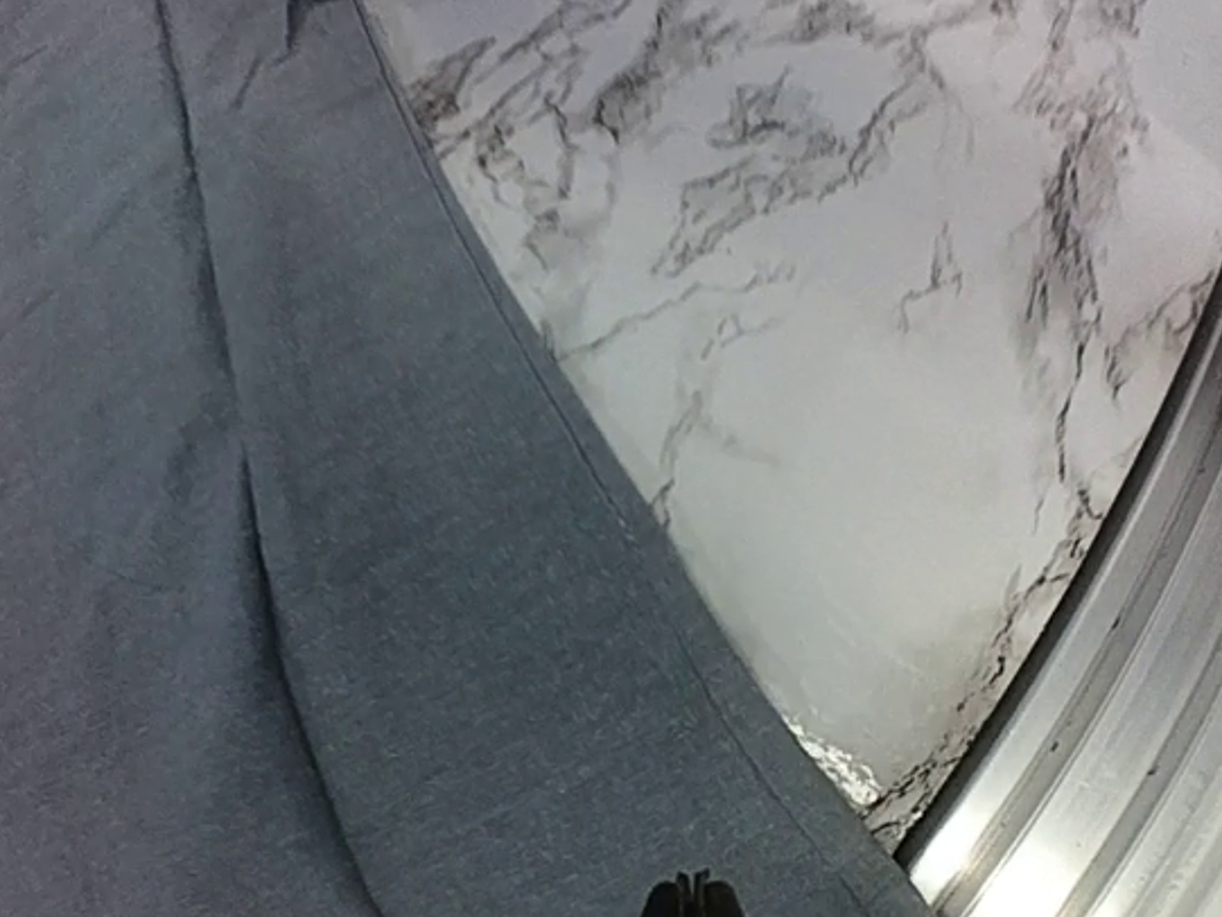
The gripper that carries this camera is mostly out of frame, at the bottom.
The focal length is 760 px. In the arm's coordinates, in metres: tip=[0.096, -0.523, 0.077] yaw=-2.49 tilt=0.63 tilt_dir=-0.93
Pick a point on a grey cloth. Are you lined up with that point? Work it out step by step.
Grey cloth: at (353, 701)
Going straight down, the gripper lands at: (694, 831)
Gap right in the picture: about -0.075 m
Gap up in the picture: about 0.027 m
Picture right, in the arm's axes = (cos(yaw), sin(yaw)) = (cos(-2.49), sin(-2.49)) = (-0.795, -0.606)
Picture up, in the arm's axes = (-sin(yaw), cos(yaw)) = (0.606, -0.795)
Move = gap right * picture right + gap up * picture up = -0.075 * (-0.795, -0.606) + 0.027 * (0.606, -0.795) = (0.076, 0.024) m
Target = tip + move = (0.096, -0.523) + (0.076, 0.024) = (0.172, -0.499) m
Distance to move = sqrt(0.076^2 + 0.024^2) = 0.080 m
Lined up (within 0.02 m)? 0.080 >= 0.02, so no
